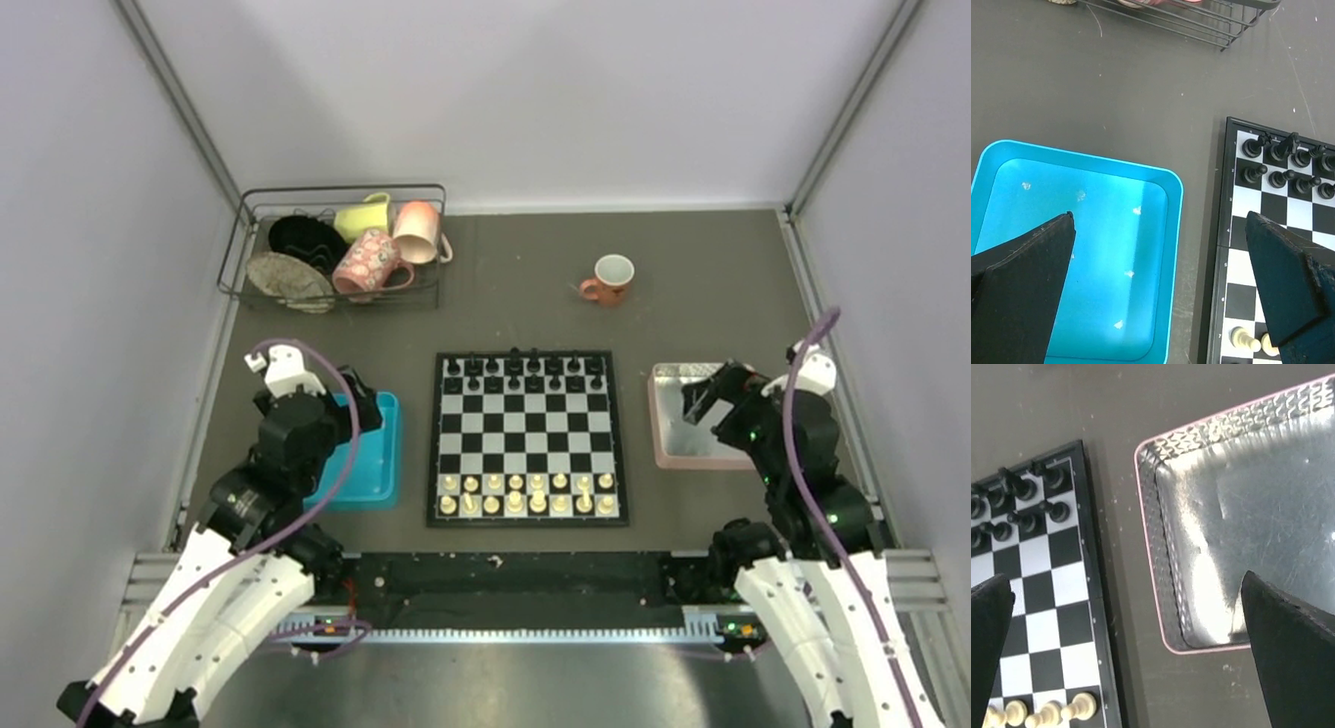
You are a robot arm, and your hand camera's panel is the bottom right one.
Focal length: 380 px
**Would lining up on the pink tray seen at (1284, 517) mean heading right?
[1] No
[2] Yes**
[2] Yes

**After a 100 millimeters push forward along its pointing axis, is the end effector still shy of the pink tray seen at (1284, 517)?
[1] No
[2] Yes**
[2] Yes

